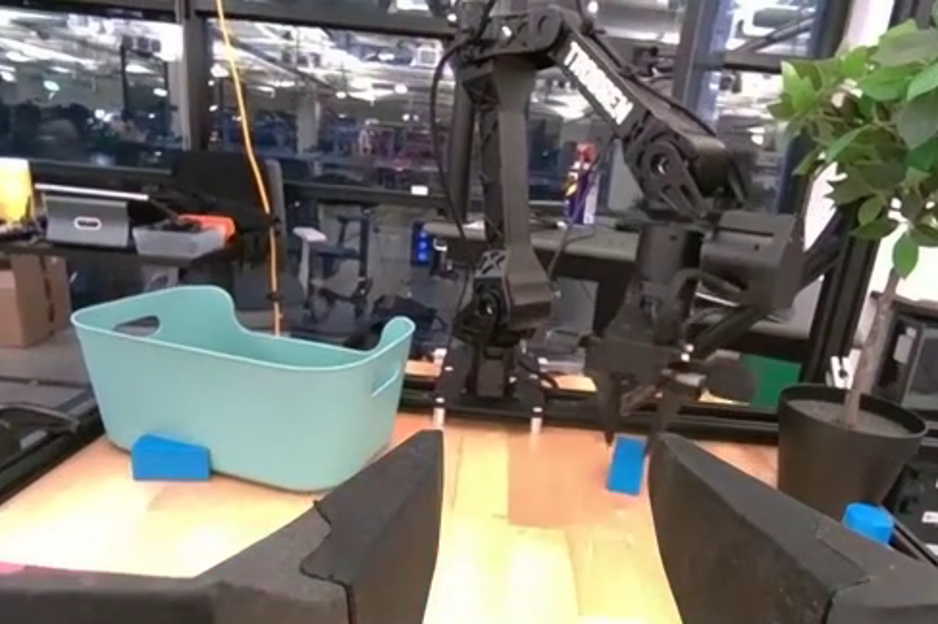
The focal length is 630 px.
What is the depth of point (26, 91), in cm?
316.1
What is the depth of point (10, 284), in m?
2.897
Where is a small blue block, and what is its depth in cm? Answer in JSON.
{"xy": [166, 461], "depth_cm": 50.8}
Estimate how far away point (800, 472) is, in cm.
54.5
